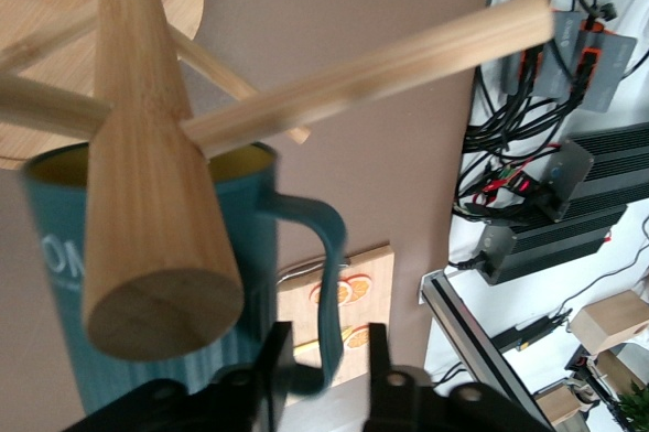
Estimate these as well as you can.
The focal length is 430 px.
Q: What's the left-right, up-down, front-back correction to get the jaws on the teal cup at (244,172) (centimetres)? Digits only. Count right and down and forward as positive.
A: [-2.1, -7.4, -4.0]
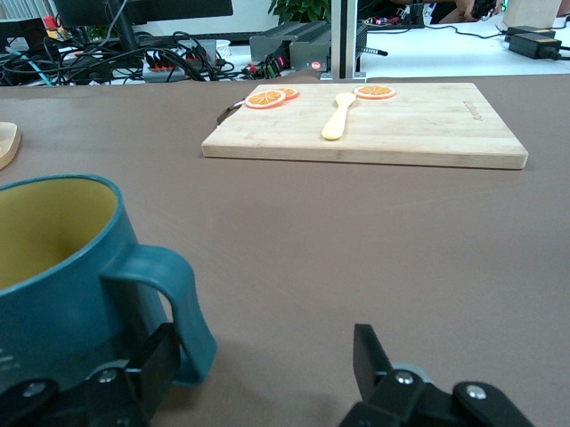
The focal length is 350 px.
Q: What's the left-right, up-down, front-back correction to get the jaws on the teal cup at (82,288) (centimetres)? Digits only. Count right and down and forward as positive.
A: [-6.0, -4.2, -4.3]
